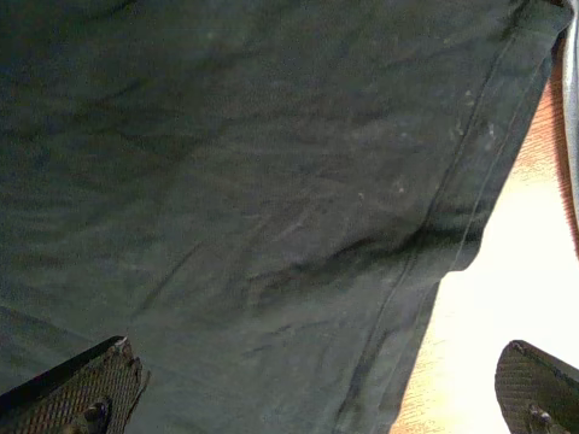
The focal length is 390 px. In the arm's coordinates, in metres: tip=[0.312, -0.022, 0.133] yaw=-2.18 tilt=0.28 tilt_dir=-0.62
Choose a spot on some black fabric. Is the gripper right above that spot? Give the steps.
Black fabric: pixel (224, 163)
Going straight down, the gripper lands at: (316, 239)
Gap right in the image ≈ -0.054 m
Gap up in the image ≈ 0.045 m
Image right, in the arm's axes = (cos(yaw), sin(yaw)) = (cos(-2.18), sin(-2.18)) = (-0.572, -0.820)
Image up, in the arm's axes = (-sin(yaw), cos(yaw)) = (0.820, -0.572)
Move = gap right × image right + gap up × image up = -0.054 × (-0.572, -0.820) + 0.045 × (0.820, -0.572) = (0.068, 0.019) m
Goal = tip + move = (0.312, -0.022) + (0.068, 0.019) = (0.380, -0.003) m
Distance to move = √(0.068² + 0.019²) = 0.071 m
Lined up (within 0.02 m)? 0.071 ≥ 0.02, so no
